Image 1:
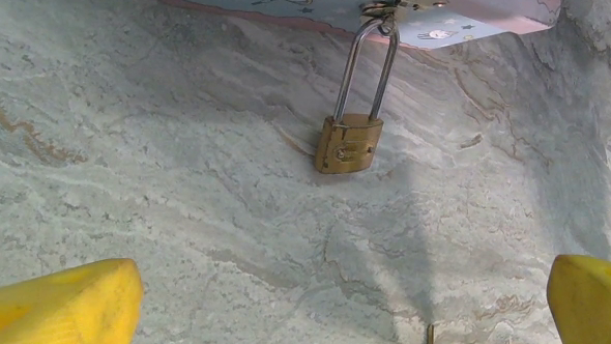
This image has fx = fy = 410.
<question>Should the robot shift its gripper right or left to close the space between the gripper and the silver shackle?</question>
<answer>Right</answer>
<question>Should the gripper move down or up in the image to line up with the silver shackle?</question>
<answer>Up</answer>
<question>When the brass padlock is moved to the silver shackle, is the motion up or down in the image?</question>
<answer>Up</answer>
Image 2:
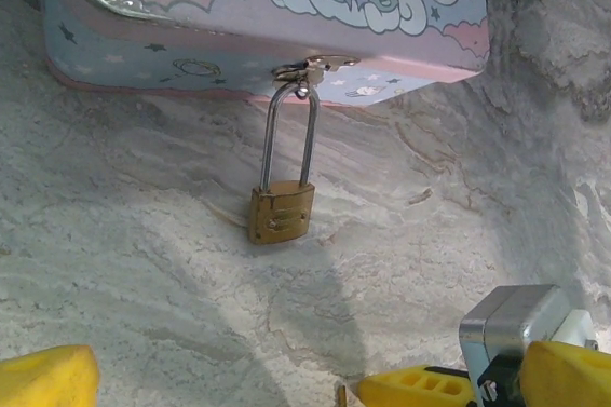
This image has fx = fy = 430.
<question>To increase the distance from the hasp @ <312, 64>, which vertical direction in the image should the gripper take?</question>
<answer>Down</answer>
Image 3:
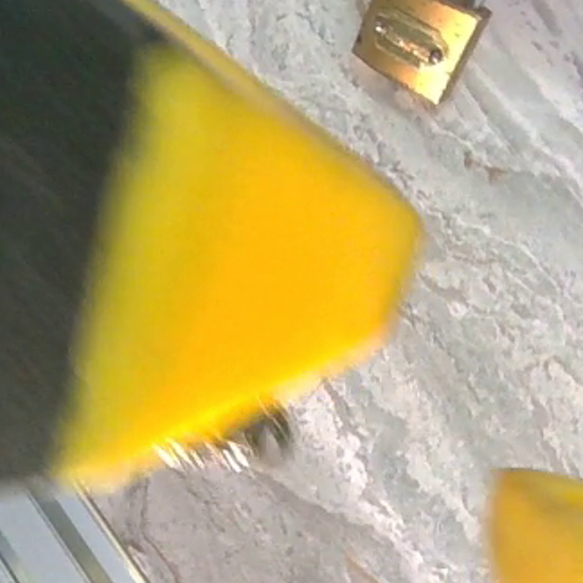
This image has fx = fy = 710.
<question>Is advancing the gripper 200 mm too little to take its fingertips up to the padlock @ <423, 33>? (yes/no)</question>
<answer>No</answer>
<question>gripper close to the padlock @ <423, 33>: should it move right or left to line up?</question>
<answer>Right</answer>
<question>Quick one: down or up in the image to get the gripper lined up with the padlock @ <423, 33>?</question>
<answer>Up</answer>
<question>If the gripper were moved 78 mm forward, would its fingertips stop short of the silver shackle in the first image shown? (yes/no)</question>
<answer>Yes</answer>
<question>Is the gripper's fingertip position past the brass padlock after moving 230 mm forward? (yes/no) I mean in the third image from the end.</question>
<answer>Yes</answer>
